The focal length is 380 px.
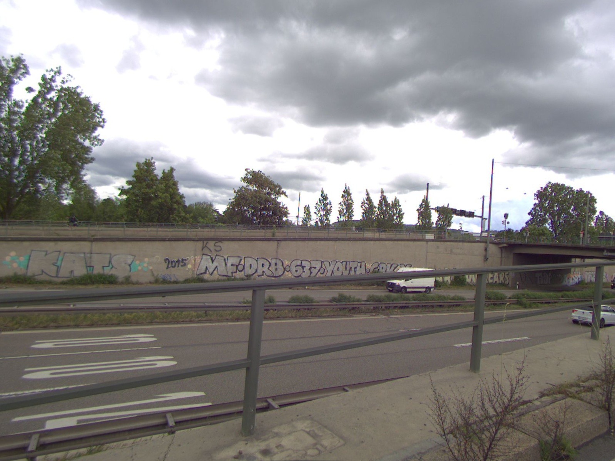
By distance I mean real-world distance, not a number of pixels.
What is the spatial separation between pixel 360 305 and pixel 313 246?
51.5 feet

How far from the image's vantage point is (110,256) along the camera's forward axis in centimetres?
2980

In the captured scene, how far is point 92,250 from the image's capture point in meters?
29.2

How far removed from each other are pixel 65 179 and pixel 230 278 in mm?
21959

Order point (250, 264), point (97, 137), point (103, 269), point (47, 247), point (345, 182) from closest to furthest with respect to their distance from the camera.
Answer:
point (47, 247) → point (103, 269) → point (250, 264) → point (97, 137) → point (345, 182)

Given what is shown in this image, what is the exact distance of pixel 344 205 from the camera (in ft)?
184

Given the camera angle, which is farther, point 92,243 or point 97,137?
point 97,137

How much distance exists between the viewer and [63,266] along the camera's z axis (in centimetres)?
2826

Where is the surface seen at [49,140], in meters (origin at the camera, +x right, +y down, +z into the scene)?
(-25.57, -8.56, 37.32)

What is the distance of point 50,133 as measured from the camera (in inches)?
1470

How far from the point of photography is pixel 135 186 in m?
39.3

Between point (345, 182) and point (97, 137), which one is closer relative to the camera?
point (97, 137)

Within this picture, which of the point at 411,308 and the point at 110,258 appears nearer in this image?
the point at 411,308

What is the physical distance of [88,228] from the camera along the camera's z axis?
34657 mm

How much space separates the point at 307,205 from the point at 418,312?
30.4 meters

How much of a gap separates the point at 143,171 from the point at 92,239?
13.2m

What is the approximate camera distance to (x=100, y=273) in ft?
96.2

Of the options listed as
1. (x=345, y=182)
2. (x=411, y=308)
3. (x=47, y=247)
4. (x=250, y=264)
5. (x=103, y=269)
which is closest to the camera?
(x=411, y=308)

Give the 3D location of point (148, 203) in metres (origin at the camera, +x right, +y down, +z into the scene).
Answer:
(-16.91, -2.75, 40.07)

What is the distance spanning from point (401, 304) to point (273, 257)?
48.6ft

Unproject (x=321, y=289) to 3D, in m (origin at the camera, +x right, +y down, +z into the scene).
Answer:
(1.31, 5.23, 35.01)

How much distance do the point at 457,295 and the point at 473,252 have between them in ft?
94.2

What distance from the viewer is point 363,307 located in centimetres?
2441
